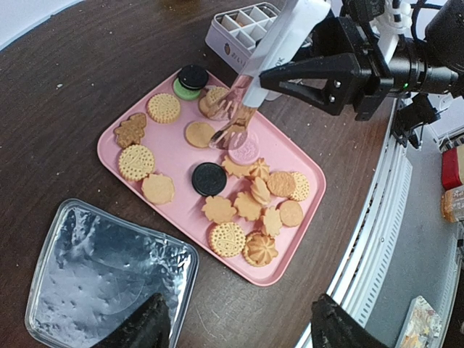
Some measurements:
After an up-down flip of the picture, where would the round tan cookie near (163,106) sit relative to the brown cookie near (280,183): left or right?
Left.

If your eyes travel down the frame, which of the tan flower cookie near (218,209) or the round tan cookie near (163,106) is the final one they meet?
The tan flower cookie.

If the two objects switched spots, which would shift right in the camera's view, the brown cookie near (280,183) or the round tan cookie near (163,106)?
The round tan cookie.

